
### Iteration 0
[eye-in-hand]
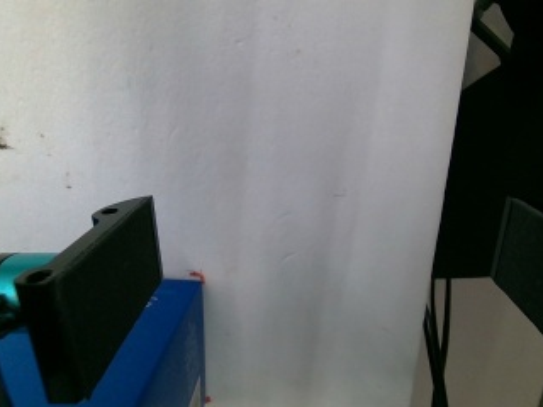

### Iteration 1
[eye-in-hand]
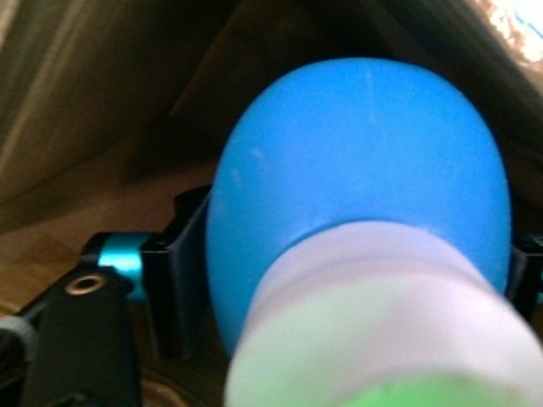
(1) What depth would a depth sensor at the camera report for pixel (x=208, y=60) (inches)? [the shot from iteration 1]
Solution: The camera is 7.9 inches from pixel (x=208, y=60).
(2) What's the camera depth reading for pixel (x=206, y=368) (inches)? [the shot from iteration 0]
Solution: Roughly 10.1 inches.
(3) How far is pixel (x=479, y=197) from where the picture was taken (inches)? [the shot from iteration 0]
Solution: 12.1 inches, roughly.
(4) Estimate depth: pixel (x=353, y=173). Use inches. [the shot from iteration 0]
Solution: 8.3 inches, roughly.
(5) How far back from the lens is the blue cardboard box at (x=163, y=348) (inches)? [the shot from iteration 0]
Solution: About 6.9 inches.
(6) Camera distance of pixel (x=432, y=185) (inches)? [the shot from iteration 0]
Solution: Estimated at 8.3 inches.
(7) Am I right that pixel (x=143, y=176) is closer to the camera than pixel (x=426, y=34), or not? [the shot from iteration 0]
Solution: No
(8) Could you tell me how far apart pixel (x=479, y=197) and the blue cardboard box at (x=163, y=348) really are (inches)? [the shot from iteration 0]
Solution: Close to 10.9 inches.
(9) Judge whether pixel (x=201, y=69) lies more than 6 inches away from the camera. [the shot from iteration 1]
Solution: Yes
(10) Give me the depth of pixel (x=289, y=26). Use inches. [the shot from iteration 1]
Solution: Approximately 7.6 inches.
